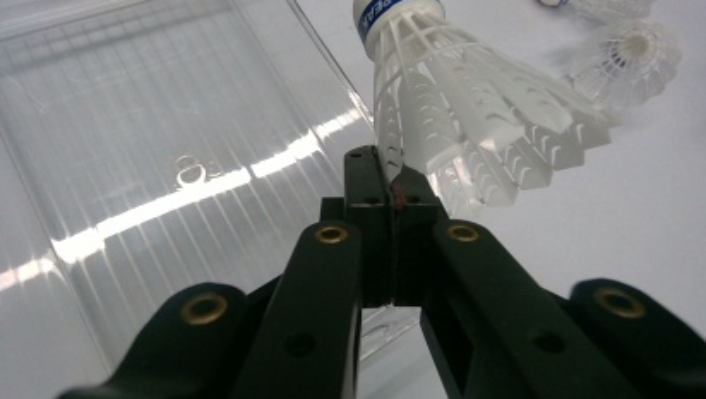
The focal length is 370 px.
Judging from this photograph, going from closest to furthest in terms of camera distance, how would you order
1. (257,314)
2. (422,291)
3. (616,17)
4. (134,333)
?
(257,314) < (422,291) < (134,333) < (616,17)

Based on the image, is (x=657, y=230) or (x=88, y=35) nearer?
(x=88, y=35)

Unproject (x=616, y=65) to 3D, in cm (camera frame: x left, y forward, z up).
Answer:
(-21.5, 29.9, 10.9)

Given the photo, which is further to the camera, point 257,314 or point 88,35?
point 88,35

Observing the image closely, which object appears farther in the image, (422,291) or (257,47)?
(257,47)

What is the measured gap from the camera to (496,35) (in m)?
0.29

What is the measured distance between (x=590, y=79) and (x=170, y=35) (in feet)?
1.02

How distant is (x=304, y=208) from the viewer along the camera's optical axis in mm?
220

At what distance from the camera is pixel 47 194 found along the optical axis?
0.20 metres

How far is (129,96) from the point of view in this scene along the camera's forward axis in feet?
0.73

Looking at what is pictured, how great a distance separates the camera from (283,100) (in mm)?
240

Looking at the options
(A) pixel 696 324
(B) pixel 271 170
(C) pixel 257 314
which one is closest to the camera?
(C) pixel 257 314

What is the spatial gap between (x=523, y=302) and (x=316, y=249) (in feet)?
0.13

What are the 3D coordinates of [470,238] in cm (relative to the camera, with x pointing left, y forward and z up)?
(-2.5, 7.9, -0.8)

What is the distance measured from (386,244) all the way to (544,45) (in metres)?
0.29

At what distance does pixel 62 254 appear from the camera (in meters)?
0.19

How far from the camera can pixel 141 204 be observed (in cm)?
20.5

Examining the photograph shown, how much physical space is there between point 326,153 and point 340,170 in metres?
0.01

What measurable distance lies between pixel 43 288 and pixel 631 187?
14.64 inches

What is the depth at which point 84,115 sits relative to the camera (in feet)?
0.70

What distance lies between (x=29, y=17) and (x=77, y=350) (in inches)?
7.87

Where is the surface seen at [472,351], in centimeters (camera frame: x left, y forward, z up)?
(-2.2, 6.8, -2.8)

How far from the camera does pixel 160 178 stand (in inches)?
8.30
